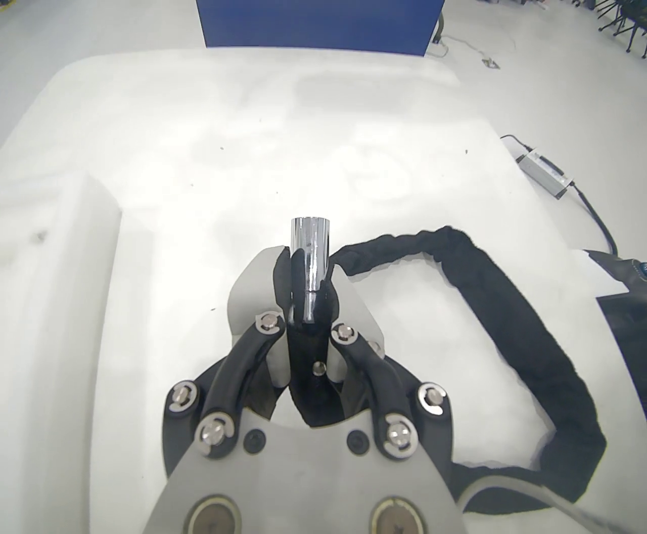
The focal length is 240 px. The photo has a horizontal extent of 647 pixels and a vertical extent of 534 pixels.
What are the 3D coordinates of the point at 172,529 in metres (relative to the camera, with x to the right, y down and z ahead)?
(-0.028, 0.052, 0.044)

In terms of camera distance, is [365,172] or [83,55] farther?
[83,55]

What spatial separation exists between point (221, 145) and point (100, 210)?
0.433ft

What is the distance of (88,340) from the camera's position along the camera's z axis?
14.9 centimetres

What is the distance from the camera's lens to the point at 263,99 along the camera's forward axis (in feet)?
0.961

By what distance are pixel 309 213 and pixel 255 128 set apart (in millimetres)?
134

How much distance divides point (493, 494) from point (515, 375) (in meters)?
0.080

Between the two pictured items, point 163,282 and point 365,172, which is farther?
point 365,172

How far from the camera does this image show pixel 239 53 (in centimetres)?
34.1

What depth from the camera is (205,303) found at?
17.7 centimetres

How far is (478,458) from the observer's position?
0.142 meters

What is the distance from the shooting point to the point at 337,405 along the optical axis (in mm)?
104

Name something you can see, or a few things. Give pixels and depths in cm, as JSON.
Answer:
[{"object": "lock", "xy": [308, 244], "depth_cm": 12.2}]

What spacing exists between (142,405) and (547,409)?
0.267 metres

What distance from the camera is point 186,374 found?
155 mm

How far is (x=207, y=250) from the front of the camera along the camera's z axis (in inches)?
7.76

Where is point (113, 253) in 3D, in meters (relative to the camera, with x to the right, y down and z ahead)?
(-0.158, -0.014, 0.189)

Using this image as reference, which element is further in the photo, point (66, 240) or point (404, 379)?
point (66, 240)
